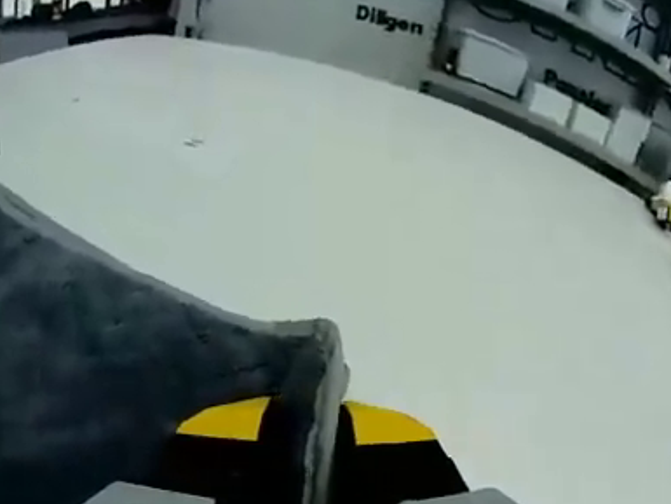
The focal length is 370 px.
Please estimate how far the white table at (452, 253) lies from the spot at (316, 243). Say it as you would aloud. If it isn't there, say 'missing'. ninety-four millimetres
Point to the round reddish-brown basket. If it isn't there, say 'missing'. missing
